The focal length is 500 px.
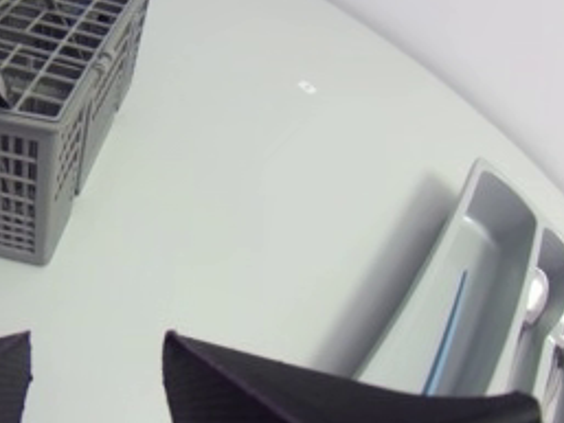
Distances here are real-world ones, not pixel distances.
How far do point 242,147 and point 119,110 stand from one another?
106 mm

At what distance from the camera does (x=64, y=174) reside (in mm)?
242

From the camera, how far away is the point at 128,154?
0.360 m

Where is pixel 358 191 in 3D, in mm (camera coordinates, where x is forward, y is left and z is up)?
(442, -69, 17)

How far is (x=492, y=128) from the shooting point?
67.0cm

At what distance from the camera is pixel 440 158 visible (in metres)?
0.544

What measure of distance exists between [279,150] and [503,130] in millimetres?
436

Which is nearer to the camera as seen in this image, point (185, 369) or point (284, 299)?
point (185, 369)

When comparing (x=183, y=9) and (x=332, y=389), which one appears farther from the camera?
(x=183, y=9)

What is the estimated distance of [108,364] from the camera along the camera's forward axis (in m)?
0.253

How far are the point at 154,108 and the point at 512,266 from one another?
350 millimetres

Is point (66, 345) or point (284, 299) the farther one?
point (284, 299)

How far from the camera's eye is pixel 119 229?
0.313 m

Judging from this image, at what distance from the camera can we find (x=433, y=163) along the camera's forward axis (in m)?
0.531

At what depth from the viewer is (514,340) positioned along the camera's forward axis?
332 mm

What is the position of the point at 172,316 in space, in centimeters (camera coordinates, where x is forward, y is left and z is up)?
(29.0, 6.4, -6.3)

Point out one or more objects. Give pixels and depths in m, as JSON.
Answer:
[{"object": "table", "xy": [299, 174], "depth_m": 0.423}, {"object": "drawer organizer", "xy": [512, 318], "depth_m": 0.346}]

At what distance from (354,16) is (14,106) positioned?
2.135 feet
